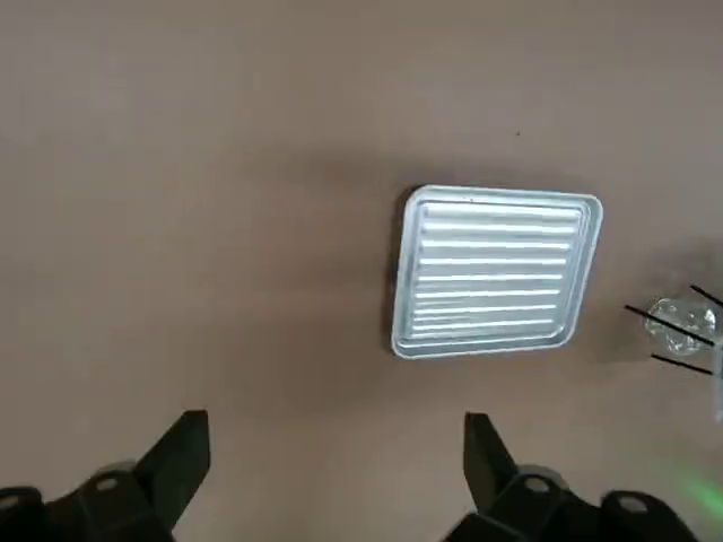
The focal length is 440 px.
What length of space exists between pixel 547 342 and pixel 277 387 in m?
0.347

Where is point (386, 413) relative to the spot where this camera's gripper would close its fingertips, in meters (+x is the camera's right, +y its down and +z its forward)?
(0.037, 0.118, 0.386)

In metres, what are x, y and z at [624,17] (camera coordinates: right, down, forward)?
(0.279, -0.279, 0.466)

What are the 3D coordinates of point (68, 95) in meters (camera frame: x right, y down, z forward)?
(-0.237, -0.146, 0.349)

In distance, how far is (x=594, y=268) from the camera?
0.566 m

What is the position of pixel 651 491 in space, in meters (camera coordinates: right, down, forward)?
(0.506, 0.378, 0.764)

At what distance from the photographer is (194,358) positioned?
449mm

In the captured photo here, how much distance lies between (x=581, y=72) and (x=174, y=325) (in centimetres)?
50.5

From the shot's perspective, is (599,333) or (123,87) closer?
(123,87)

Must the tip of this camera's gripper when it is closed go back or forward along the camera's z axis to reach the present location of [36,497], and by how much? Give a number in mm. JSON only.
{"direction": "back", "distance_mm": 61}

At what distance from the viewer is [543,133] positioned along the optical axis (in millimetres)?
483

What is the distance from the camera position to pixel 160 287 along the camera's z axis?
1.367ft

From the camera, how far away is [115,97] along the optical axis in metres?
0.358

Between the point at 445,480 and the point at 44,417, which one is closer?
the point at 44,417

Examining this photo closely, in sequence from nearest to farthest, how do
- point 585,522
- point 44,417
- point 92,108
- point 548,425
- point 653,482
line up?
1. point 585,522
2. point 92,108
3. point 44,417
4. point 548,425
5. point 653,482

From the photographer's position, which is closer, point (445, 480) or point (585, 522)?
point (585, 522)

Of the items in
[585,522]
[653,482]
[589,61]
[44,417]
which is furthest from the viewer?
[653,482]

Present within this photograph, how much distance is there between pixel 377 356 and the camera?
0.512 meters

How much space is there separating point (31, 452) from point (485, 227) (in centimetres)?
52.4

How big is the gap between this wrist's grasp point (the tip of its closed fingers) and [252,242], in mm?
303

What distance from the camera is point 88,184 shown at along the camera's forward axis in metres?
0.373

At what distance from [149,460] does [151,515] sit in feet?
0.107

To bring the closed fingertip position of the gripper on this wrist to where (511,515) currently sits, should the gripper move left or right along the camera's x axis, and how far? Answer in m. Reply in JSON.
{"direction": "right", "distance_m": 0.037}

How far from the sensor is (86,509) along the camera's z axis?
8.8 centimetres

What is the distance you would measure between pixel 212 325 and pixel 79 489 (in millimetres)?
358

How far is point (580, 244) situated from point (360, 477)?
15.94 inches

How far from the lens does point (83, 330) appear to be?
408mm
